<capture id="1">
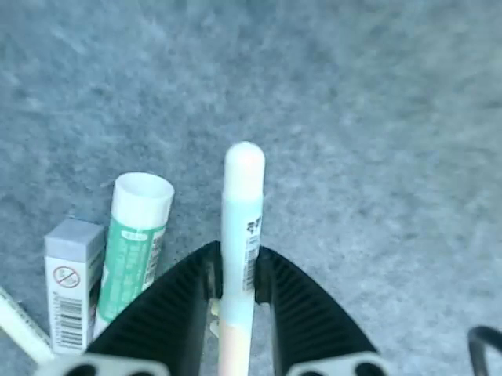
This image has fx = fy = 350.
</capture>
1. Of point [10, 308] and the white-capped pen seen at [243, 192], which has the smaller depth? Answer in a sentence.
The white-capped pen seen at [243, 192] is nearer.
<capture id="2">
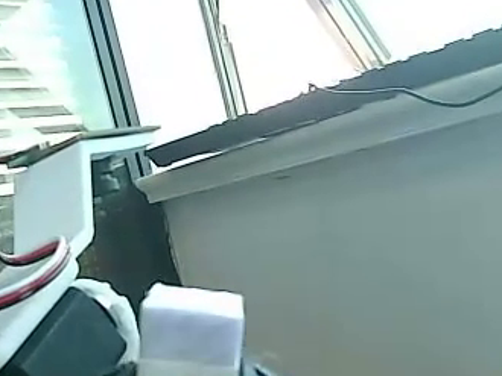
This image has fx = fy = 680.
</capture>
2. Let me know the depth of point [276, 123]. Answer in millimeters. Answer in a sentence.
I'd estimate 596 mm.
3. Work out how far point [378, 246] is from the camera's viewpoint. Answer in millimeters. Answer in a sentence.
The camera is 584 mm from point [378, 246].
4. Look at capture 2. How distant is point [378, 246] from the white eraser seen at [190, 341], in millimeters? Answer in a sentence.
My estimate is 495 mm.
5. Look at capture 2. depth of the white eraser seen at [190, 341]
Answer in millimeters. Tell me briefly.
104 mm, roughly.
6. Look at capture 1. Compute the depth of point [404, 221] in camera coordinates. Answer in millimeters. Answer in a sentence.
The depth is 139 mm.
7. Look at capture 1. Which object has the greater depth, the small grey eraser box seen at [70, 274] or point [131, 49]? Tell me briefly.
The small grey eraser box seen at [70, 274], I'd say.
